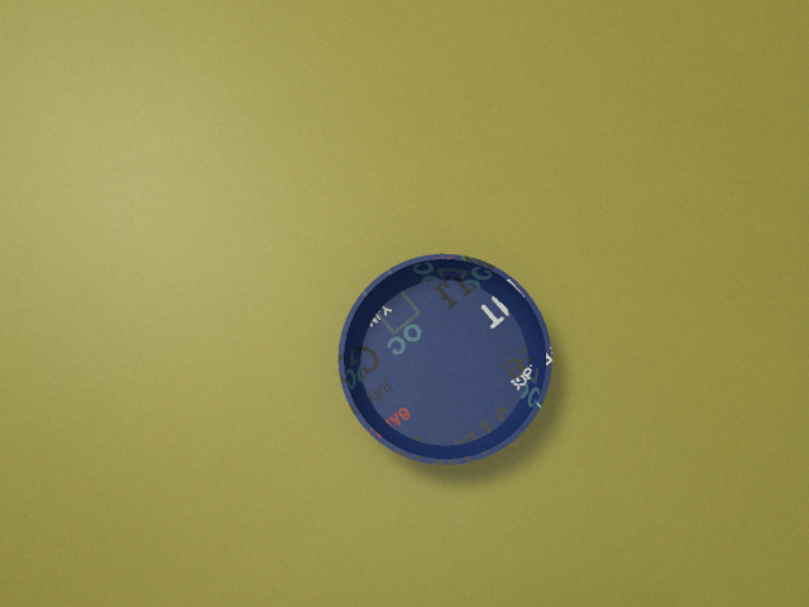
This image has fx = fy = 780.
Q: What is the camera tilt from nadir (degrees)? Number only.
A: 14
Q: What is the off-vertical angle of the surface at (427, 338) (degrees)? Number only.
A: 90
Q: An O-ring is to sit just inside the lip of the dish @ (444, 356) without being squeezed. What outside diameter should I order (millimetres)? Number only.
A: 67
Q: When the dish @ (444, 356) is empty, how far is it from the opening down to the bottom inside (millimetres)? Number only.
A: 10
